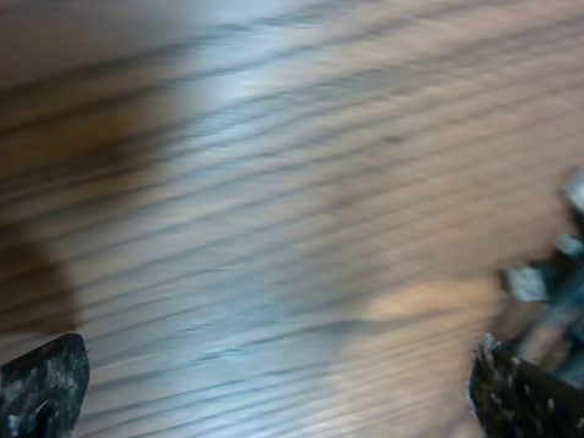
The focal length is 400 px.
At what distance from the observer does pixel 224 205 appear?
0.11 metres

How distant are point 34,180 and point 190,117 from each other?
0.04 m

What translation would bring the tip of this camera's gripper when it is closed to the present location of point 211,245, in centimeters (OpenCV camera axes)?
(-2.0, -2.7, 1.4)

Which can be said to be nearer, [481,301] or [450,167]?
[450,167]

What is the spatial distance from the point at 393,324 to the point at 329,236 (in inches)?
1.82

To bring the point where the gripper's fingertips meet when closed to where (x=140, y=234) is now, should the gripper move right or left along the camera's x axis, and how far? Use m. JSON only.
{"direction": "left", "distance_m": 0.036}

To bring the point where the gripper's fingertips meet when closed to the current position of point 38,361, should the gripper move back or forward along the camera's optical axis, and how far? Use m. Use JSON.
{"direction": "back", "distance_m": 0.020}

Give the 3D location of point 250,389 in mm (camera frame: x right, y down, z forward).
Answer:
(-14, 56, 129)

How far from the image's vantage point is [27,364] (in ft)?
0.24

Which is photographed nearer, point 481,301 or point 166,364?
point 166,364

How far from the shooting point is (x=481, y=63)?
121 millimetres

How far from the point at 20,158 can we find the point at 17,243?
0.02 meters

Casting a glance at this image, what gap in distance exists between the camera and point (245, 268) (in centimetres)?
11.5

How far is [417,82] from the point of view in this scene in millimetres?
115

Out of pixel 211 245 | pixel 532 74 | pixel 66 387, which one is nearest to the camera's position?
pixel 66 387

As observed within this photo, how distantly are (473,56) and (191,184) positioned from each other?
0.09 metres

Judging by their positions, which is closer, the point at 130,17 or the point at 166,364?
the point at 130,17

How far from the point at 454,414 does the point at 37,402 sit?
0.16 m

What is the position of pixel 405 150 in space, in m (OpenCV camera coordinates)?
(0.035, -0.021, 0.121)

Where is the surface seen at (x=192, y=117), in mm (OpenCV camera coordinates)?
(-24, -25, 97)

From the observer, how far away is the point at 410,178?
0.12m

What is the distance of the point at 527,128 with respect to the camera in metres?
0.14

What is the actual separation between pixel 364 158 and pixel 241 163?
0.04m

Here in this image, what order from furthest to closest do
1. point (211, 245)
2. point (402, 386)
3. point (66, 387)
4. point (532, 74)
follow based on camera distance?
1. point (402, 386)
2. point (532, 74)
3. point (211, 245)
4. point (66, 387)

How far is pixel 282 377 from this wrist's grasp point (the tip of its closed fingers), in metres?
0.04

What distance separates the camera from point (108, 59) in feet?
0.28

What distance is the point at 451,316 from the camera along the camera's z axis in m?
0.15
